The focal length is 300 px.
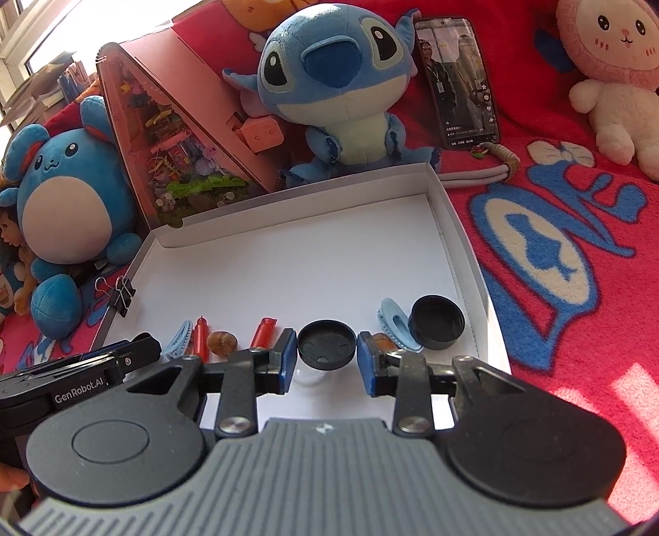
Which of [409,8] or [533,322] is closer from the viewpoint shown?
[533,322]

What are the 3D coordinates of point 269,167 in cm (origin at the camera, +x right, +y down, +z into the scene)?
(-6.0, -10.2, 31.8)

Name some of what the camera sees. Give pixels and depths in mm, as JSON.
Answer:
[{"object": "white tray", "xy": [447, 215], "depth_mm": 213}]

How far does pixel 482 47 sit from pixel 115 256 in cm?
53.2

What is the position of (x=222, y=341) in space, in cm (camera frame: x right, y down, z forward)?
(-7.1, 5.5, 19.9)

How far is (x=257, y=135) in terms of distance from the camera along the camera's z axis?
0.981 feet

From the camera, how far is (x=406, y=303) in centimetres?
20.1

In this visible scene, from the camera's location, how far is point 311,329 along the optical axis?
0.521ft

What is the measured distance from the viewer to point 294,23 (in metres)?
0.206

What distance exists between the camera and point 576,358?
13.5 centimetres

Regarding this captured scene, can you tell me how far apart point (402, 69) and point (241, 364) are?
0.885 ft

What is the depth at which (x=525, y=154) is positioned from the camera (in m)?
0.274

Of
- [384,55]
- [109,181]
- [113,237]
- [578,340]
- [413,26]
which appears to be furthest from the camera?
[113,237]

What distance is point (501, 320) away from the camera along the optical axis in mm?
172

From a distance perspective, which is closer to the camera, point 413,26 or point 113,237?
point 413,26

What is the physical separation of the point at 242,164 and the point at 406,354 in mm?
259

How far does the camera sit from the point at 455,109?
0.301 m

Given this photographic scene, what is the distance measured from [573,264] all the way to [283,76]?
0.280 metres
